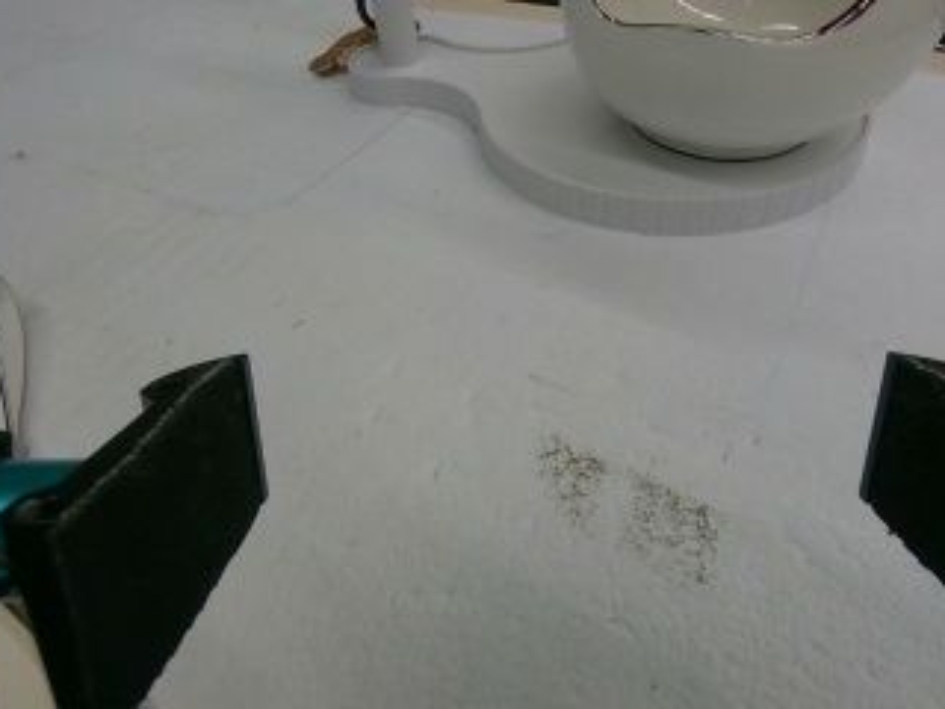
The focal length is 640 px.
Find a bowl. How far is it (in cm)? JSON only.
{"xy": [733, 78], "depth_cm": 20.3}
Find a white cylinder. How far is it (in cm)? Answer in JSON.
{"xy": [394, 33], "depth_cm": 32.7}
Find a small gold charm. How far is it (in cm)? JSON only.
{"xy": [329, 63], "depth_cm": 36.4}
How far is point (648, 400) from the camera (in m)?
0.187
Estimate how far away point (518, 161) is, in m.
0.260
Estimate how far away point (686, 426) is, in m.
0.179
